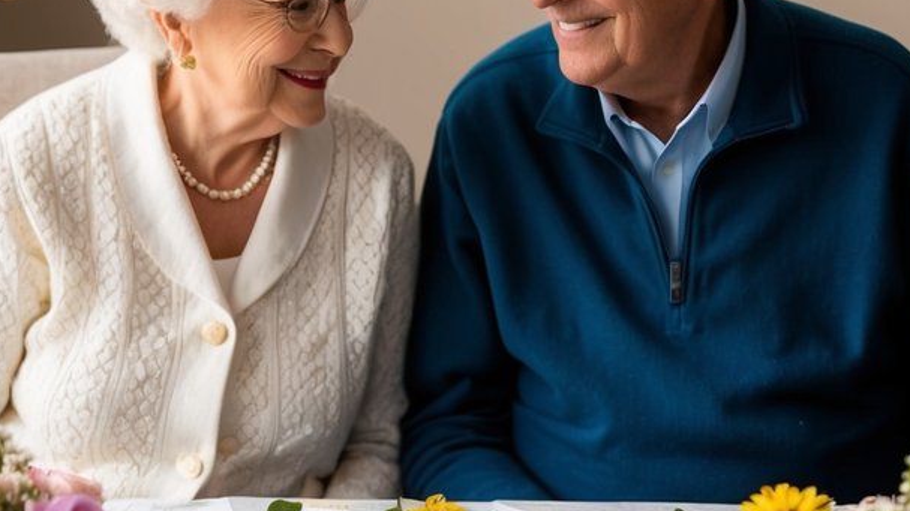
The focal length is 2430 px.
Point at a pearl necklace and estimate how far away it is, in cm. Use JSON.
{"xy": [243, 185], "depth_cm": 203.8}
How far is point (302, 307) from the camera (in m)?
2.023
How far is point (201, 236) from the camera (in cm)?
196.9
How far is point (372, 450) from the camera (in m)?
2.103
